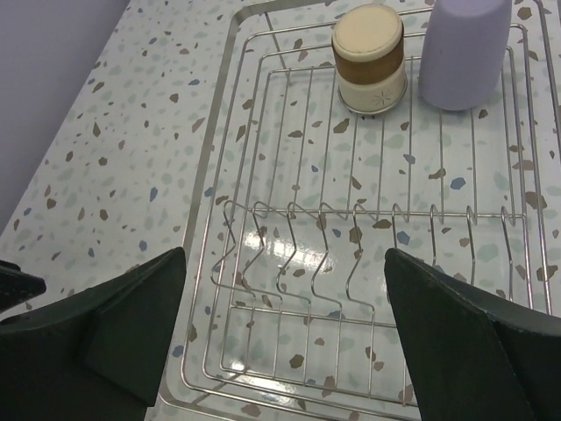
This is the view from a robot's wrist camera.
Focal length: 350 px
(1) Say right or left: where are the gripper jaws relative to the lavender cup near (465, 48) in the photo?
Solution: Left.
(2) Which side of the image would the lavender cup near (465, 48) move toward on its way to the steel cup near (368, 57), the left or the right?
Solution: Left.
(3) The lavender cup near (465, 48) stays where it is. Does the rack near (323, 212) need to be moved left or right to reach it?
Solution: Right.
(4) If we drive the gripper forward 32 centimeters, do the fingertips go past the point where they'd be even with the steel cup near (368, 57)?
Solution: Yes.
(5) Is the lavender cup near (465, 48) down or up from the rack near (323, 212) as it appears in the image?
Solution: Up.
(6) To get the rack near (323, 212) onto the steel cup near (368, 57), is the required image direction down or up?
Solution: Up.
